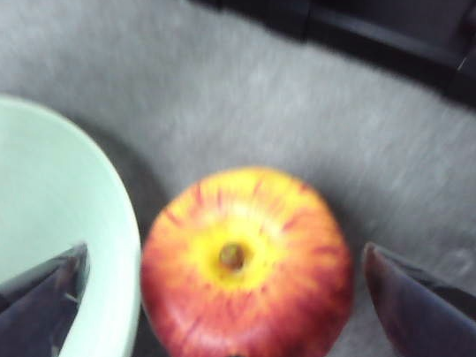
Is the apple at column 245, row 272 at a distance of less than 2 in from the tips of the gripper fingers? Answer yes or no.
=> Yes
